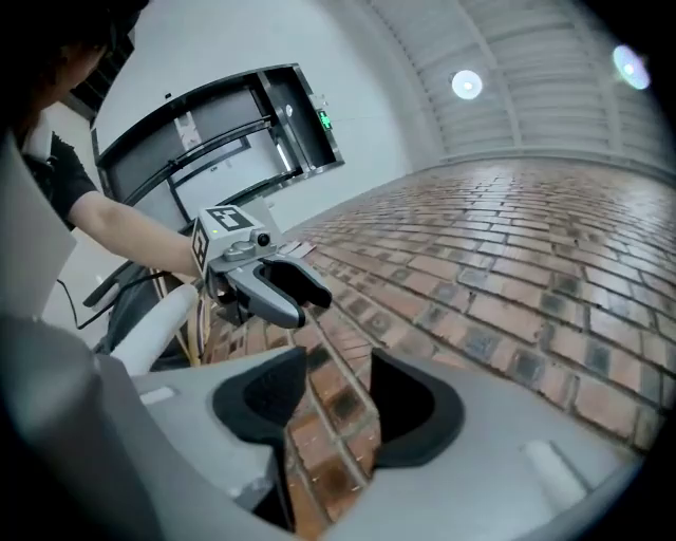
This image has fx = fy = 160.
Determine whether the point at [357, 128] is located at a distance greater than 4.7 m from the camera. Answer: Nope
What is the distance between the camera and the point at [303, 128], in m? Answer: It's roughly 1.830 m from the lens.
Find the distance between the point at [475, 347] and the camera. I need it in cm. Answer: That's 15.6 cm.
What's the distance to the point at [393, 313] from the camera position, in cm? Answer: Approximately 26.5 cm.
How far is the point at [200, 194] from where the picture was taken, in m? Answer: It's roughly 1.619 m from the lens.
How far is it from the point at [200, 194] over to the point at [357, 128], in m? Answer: That's roughly 2.552 m.
